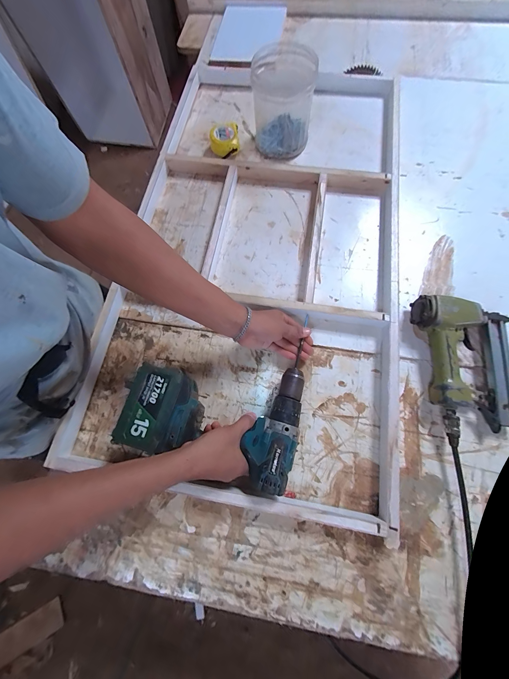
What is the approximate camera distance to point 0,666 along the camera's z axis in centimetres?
103.4

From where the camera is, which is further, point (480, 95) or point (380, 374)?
point (480, 95)

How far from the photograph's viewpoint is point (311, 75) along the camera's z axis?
58.9cm

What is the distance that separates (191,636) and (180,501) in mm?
1165

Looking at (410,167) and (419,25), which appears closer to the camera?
(410,167)

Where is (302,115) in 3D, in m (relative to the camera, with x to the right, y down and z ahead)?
(0.125, -0.577, 0.654)

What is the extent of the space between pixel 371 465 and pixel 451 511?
0.137 meters

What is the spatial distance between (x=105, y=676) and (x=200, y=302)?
160.3cm

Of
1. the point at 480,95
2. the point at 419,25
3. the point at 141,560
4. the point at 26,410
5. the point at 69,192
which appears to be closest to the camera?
the point at 69,192

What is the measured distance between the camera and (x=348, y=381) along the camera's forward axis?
485 mm

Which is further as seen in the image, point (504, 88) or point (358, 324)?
point (504, 88)

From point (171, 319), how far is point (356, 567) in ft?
1.776

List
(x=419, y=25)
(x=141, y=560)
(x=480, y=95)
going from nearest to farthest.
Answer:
(x=141, y=560) → (x=480, y=95) → (x=419, y=25)

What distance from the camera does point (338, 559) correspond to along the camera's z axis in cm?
40.2

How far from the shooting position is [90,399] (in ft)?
1.630

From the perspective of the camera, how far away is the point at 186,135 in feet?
2.390

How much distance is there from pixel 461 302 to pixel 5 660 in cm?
205.2

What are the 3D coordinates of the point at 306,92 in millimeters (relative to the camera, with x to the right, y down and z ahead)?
(126, -592, 608)

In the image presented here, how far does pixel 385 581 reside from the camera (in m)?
0.391

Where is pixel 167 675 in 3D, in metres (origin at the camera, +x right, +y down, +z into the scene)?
(-0.346, 1.341, 1.013)

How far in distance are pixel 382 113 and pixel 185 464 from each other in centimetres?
101.7

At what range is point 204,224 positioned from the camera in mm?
614

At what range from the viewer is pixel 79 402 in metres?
0.476
